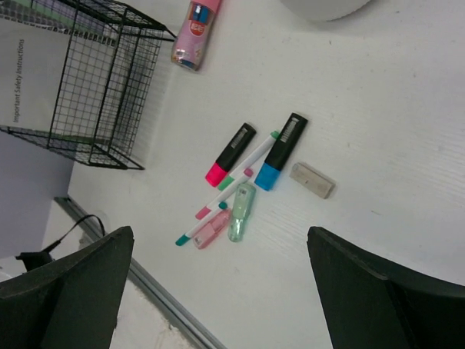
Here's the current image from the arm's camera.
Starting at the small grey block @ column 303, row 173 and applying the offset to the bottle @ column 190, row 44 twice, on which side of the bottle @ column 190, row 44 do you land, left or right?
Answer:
Left.
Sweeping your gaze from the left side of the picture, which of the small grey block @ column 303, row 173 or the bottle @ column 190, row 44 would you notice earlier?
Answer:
The bottle.
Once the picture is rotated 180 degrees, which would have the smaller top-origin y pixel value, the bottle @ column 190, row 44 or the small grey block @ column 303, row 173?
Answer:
The small grey block.
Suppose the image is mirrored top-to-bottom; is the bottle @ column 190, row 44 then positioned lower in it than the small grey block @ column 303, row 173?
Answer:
Yes.
